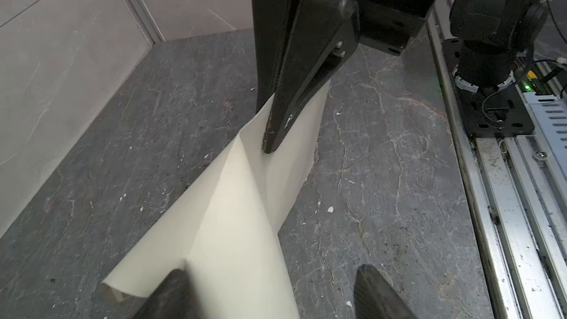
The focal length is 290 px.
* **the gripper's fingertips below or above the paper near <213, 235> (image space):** below
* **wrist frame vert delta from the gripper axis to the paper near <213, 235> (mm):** 9 up
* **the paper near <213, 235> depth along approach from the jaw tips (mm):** 12
